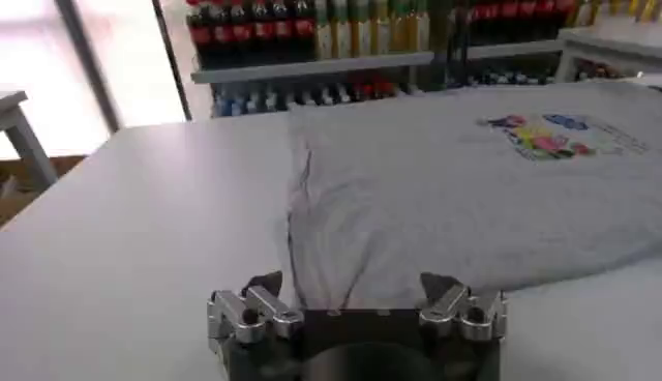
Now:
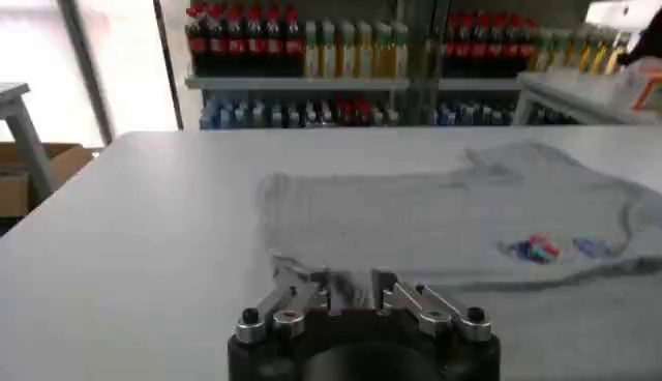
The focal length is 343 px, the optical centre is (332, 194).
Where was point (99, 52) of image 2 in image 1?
[103, 57]
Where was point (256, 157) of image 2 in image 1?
[277, 143]
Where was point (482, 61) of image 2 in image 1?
[514, 21]
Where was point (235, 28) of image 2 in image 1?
[239, 12]
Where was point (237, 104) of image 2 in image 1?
[248, 96]
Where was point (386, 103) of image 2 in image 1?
[408, 80]
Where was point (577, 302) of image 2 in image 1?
out of view
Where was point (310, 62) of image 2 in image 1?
[323, 42]
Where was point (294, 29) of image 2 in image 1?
[302, 7]
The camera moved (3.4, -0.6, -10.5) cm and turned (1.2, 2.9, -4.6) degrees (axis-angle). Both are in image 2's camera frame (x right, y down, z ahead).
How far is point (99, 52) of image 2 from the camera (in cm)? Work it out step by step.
Same point in image 1: (103, 57)
Lens distortion: small
Without the rotation = (103, 57) rotated by (-1.2, -2.9, 4.6) degrees = (91, 42)
Disparity in y = 42 − 52 = -10 px
Pixels from centre = 42 − 194 = -152 px
Depth = (focal length × move down − pixels from centre × move ahead) ÷ disparity = (343 × (-0.6) − (-152) × (-10.5)) ÷ (-10) = (-205.8 − 1596) ÷ (-10) = -1801.8 ÷ (-10) = 180.2 cm
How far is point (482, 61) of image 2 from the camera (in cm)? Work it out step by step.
Same point in image 1: (514, 21)
Lens distortion: small
Without the rotation = (514, 21) rotated by (-1.2, -2.9, 4.6) degrees = (503, 48)
Disparity in x = 503 − 482 = 21 px
Pixels from centre = 503 − 332 = 171 px
Depth = (focal length × move right − pixels from centre × move ahead) ÷ disparity = (343 × 3.4 − 171 × (-10.5)) ÷ 21 = (1166.2 − (-1795.5)) ÷ 21 = 2961.7 ÷ 21 = 141.0 cm
